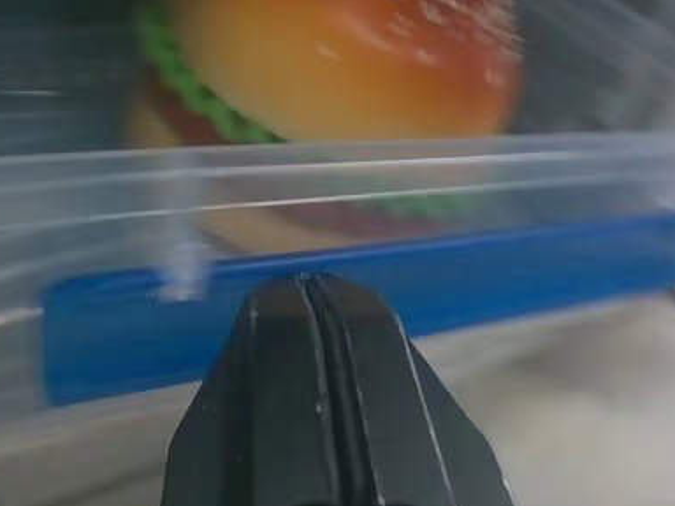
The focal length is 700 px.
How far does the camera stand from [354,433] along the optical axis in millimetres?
65

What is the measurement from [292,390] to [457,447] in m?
0.016

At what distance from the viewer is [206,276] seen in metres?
0.106

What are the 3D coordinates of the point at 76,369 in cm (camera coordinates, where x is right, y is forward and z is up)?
(-4.0, 10.3, -1.8)

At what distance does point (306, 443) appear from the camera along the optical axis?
63 millimetres

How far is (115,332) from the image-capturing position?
10.2 cm

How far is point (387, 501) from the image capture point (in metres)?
0.060

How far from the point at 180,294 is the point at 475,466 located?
5.5 cm

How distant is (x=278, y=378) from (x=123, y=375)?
0.047m

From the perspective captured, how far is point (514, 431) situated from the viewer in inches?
8.06

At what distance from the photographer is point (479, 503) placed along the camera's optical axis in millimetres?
62

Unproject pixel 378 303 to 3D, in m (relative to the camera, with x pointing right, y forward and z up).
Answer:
(0.005, 0.083, -0.006)

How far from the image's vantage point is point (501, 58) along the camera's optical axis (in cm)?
16.7

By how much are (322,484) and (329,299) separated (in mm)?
27

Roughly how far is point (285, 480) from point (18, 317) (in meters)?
0.059

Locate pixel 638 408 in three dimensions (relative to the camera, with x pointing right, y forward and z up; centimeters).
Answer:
(9.3, 22.6, -4.9)

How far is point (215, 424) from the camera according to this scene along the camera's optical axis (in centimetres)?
6.7
